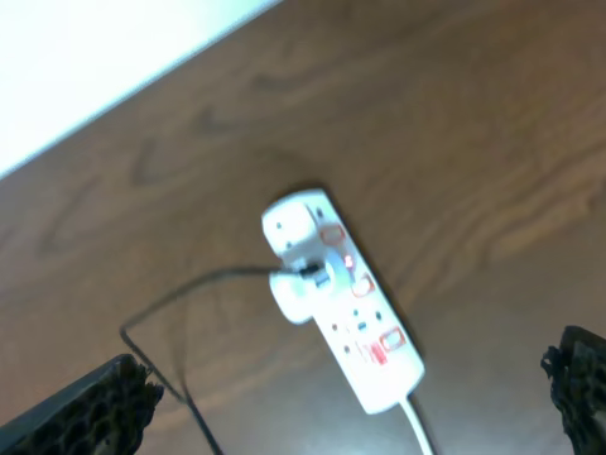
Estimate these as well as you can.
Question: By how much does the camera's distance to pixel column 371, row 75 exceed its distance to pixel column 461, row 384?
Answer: approximately 0.056 metres

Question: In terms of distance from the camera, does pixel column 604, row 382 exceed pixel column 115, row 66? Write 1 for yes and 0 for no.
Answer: 0

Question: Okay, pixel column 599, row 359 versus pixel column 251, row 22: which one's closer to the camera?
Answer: pixel column 599, row 359

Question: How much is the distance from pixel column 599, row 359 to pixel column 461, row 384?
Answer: approximately 0.329 metres

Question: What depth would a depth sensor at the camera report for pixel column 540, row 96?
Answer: approximately 0.383 metres

